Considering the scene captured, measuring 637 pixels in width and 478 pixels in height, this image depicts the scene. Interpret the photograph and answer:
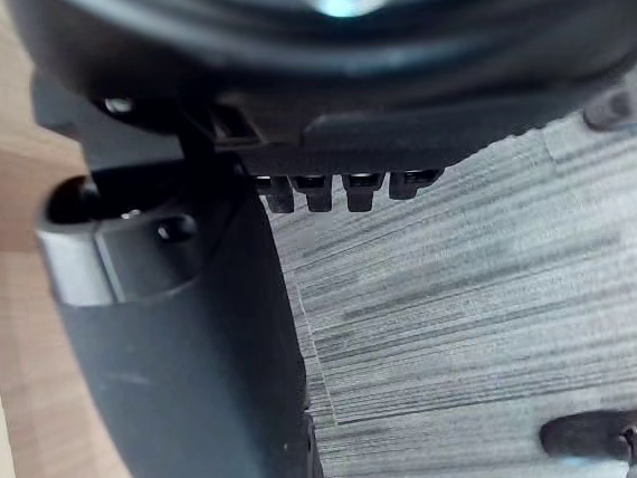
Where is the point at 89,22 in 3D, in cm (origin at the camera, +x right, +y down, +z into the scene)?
(-2.5, -2.4, 3.8)

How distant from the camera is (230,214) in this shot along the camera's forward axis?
0.061m

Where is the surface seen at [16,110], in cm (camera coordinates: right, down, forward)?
(-32.8, -14.0, 37.0)

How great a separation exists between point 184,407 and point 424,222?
559mm

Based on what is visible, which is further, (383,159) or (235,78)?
(383,159)

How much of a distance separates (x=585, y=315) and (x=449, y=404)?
244mm

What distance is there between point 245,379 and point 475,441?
2.003 ft

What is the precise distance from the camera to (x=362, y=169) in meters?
0.080

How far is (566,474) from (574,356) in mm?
174

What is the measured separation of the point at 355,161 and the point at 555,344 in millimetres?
561

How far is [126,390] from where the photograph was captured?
57mm

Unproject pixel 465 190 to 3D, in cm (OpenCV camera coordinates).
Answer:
(24.0, -7.9, 55.0)

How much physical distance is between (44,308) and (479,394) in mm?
820

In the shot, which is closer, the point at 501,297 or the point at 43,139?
the point at 43,139

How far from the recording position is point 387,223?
1.983 feet

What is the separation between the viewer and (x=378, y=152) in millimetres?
68

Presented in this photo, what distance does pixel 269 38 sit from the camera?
0.039m

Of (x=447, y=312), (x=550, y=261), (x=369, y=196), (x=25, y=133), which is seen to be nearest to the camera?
(x=369, y=196)

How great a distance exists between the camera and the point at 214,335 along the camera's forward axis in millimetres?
58

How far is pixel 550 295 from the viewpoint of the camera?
0.491m

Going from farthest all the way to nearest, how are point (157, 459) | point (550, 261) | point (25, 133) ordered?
point (550, 261) > point (25, 133) > point (157, 459)

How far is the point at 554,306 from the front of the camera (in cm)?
48.7
